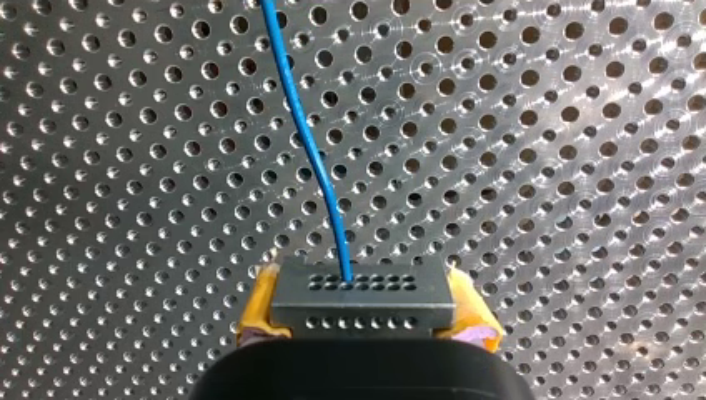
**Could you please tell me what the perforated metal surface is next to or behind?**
Behind the blue cable and the grey block

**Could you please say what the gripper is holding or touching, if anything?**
It appears to be holding a grey block with rows of holes between its yellow-orange pads.

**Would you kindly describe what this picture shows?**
A gripper with yellow-orange pads is around a grey block with rows of holes, with a blue cable running up from it, in front of a shiny perforated metal surface.

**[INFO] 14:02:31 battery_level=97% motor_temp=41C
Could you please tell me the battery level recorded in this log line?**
The battery level recorded is 97%.

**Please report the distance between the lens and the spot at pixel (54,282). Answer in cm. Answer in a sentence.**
From the viewpoint of this photo, the spot at pixel (54,282) is 32.4 centimeters away.

